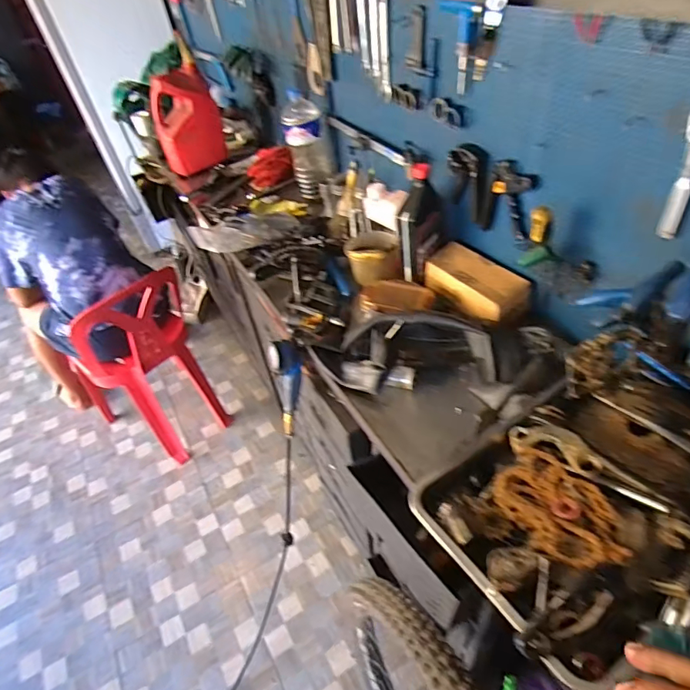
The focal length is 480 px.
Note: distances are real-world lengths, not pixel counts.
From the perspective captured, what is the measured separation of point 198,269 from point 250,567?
144.3 cm

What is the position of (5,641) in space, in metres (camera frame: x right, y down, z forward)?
(-1.017, 0.888, 1.429)

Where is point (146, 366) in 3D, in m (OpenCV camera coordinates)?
(-0.673, 0.075, 1.617)

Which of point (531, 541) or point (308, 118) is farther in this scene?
point (308, 118)

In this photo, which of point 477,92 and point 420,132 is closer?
point 477,92

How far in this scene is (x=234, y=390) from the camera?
6.747ft

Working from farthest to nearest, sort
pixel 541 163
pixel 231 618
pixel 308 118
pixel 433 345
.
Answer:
pixel 231 618, pixel 308 118, pixel 433 345, pixel 541 163

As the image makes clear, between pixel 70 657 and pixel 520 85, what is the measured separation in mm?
1814

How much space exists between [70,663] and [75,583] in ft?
0.797

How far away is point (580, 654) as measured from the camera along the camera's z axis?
480 millimetres

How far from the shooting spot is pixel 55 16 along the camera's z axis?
2.051 m

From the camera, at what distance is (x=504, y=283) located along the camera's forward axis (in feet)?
3.031

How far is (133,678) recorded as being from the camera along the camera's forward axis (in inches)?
52.01

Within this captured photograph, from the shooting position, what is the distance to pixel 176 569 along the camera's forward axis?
5.046 feet

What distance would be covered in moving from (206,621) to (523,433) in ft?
3.980

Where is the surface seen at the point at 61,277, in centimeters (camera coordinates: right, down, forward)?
(-90.2, -21.5, 151.8)

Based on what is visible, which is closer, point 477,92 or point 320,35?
point 477,92

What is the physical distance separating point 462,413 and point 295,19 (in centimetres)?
109.2

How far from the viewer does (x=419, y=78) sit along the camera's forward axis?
93.2 centimetres

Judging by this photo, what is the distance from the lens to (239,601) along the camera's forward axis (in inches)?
57.08

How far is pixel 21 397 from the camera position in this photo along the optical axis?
2113 mm

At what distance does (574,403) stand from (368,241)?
0.561 m

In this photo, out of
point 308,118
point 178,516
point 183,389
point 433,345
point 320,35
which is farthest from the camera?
point 183,389
